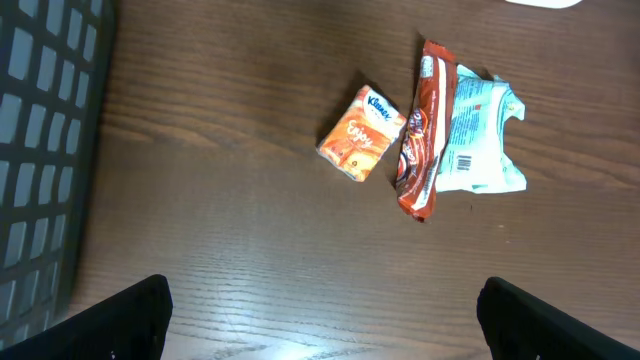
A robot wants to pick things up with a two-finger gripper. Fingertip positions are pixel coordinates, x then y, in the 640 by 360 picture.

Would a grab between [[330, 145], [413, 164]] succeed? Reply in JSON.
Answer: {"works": false, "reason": "finger_hits_object"}

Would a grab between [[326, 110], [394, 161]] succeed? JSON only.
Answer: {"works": true}

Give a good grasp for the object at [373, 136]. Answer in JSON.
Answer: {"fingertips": [[328, 114], [389, 160]]}

